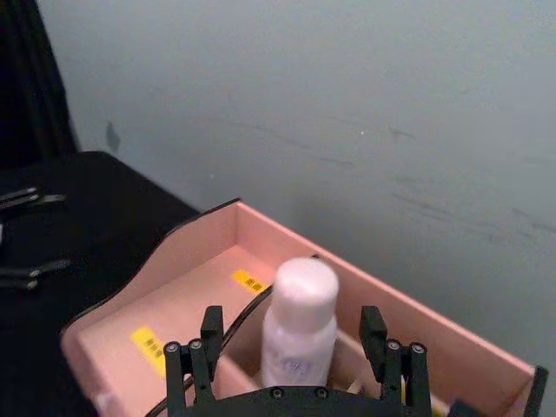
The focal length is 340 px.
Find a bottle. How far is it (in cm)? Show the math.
Pixel: (300, 324)
Edge pixels: (264, 321), (336, 324)
Size in pixels = sqrt((336 - 264)^2 + (324 - 321)^2) = 72 px
True size: about 4.2 cm
Distance = focal length * true size / size in pixels = 340 * 4.2 / 72 = 19.8 cm
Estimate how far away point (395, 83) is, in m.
0.291
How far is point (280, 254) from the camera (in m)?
0.329
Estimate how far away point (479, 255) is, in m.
0.296
